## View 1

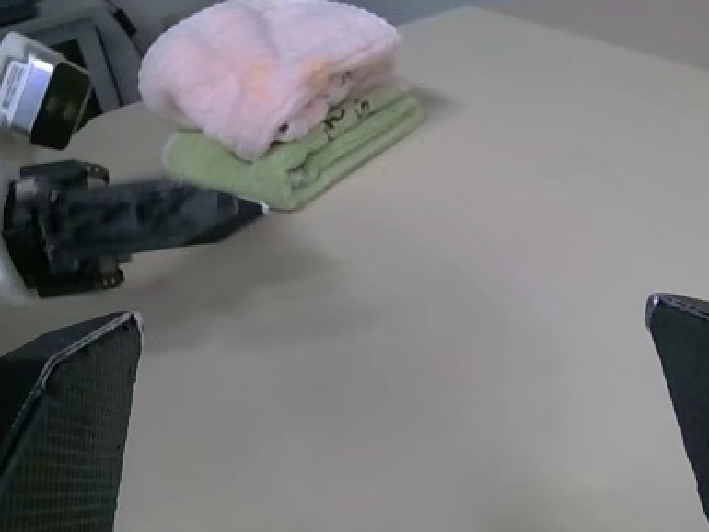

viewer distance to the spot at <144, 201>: 0.300 m
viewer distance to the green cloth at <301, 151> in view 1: 0.474 m
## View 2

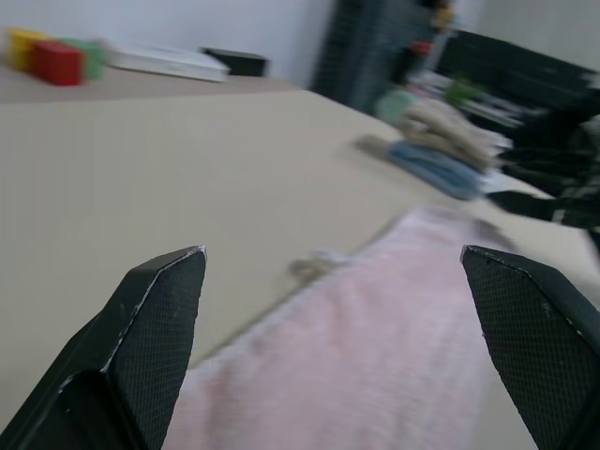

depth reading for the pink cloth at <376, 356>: 0.203 m
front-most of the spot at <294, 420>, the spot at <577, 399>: the spot at <577, 399>
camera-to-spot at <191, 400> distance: 0.150 m
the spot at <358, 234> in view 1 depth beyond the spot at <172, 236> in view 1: 0.134 m
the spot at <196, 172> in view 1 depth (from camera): 0.509 m
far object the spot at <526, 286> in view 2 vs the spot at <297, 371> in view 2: the spot at <297, 371> in view 2
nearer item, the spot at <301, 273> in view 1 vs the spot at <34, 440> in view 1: the spot at <34, 440> in view 1
